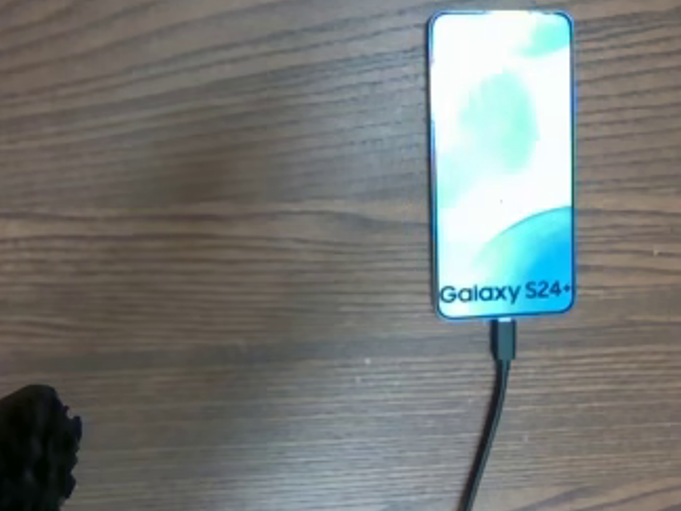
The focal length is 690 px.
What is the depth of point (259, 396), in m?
0.35
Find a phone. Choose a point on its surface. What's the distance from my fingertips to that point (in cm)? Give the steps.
Where the fingertips would meet: at (396, 426), depth ≈ 9.5 cm
Phone: at (501, 53), depth ≈ 34.6 cm
Forward = object depth - fingertip depth = 34.6 - 9.5 = 25.1 cm
Right of the fingertips ≈ 5.0 cm
Down from the fingertips ≈ -10.0 cm
Straight-line distance = sqrt(forward^2 + right^2 + down^2) = sqrt(25.1^2 + 5.0^2 + (-10.0)^2) = 27.5 cm
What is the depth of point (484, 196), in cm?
35.1
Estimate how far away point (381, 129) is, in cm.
35.1
